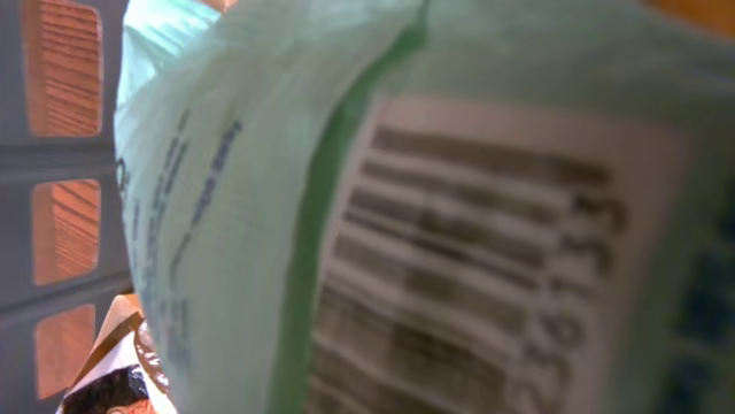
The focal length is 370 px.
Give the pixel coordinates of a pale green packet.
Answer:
(343, 207)

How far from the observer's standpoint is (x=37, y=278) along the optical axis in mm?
86

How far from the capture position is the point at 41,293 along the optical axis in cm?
8.7

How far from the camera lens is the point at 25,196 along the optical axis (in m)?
0.077

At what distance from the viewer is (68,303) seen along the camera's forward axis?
0.304 ft

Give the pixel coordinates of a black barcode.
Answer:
(461, 276)

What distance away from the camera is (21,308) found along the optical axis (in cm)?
8.5
